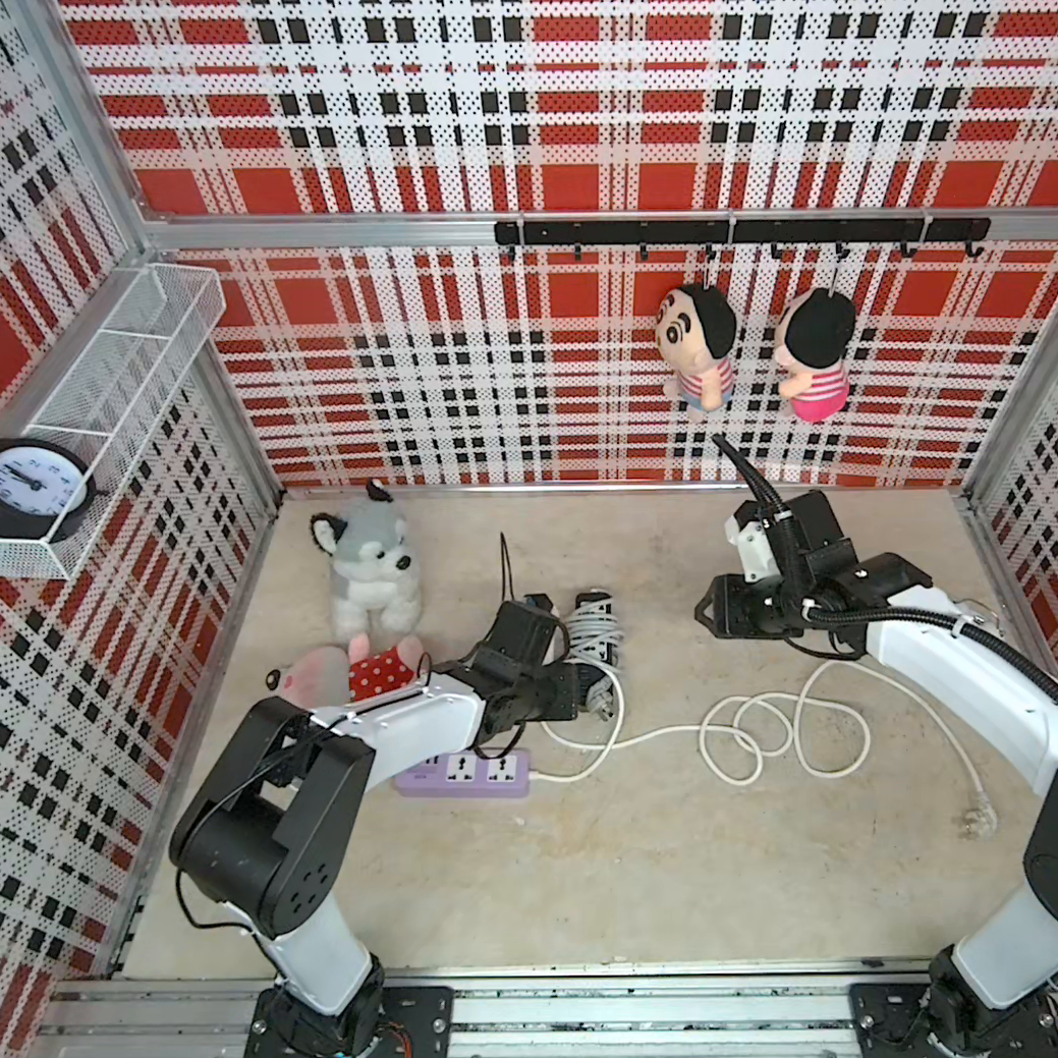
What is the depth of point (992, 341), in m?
1.067
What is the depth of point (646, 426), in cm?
121.2
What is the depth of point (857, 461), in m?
1.247
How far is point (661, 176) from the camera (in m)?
0.883
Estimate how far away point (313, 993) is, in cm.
59.8
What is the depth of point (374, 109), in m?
0.823
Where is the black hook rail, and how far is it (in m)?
(843, 231), 0.899 m
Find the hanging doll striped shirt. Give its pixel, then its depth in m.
(695, 325), 0.928 m
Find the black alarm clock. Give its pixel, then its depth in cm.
(41, 489), 65.7 cm
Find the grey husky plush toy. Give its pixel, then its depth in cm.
(375, 595), 99.7 cm
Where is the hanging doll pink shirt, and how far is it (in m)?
(811, 365), 0.983 m
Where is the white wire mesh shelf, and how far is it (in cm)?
(142, 335), 80.2 cm
